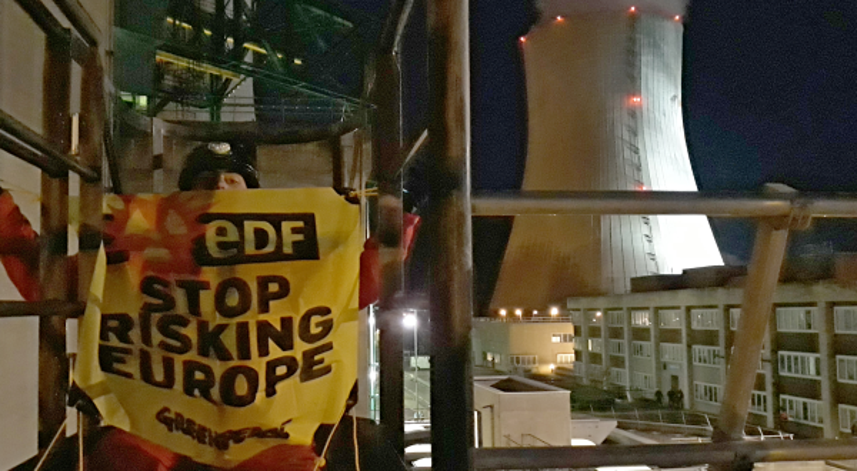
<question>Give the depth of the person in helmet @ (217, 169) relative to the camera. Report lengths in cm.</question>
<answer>272.8 cm.</answer>
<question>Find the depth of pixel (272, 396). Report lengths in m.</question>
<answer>2.305 m.</answer>
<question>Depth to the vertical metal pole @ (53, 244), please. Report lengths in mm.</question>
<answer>2474 mm.</answer>
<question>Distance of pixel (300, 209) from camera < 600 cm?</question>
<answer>Yes.</answer>
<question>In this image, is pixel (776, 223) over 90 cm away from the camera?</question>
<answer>Yes.</answer>
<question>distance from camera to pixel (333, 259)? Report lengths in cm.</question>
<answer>235.8 cm.</answer>
